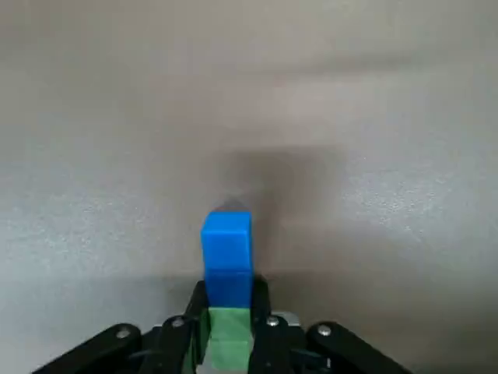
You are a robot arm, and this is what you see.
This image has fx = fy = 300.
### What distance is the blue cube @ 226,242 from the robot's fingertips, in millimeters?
45 millimeters

